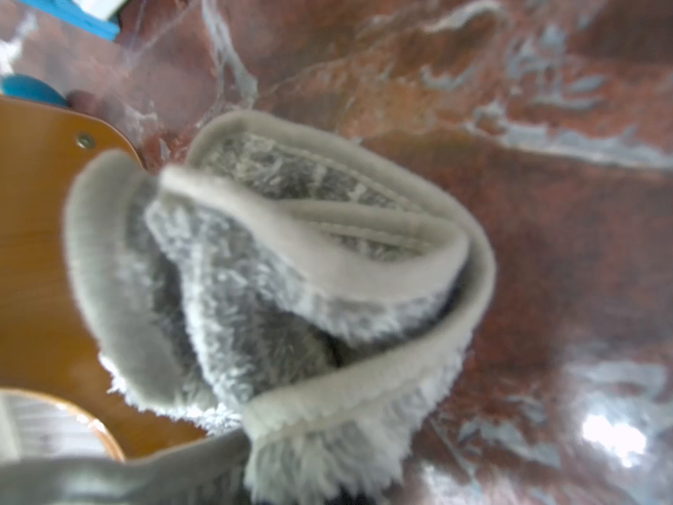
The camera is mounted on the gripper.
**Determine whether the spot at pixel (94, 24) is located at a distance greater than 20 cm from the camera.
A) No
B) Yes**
A)

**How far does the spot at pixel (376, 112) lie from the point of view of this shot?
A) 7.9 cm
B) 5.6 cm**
A)

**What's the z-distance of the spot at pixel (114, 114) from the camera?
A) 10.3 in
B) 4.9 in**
B)

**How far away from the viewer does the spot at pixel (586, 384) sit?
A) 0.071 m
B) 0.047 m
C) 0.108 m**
A)

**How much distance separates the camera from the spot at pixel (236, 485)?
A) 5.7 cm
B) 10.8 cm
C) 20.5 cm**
A)

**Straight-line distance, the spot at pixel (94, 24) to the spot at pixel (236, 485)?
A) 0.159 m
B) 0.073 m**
A)

